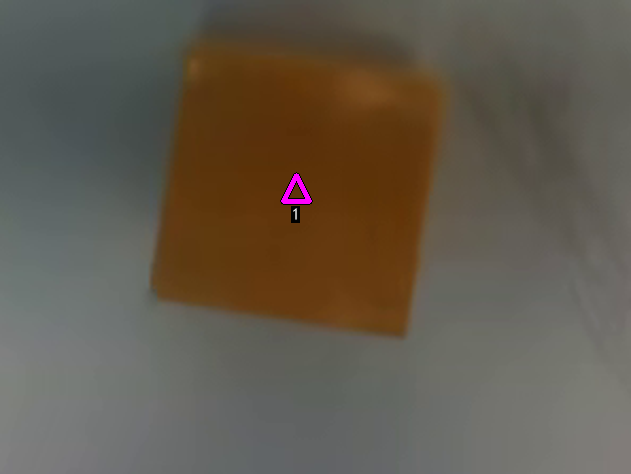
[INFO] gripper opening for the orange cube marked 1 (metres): 0.043
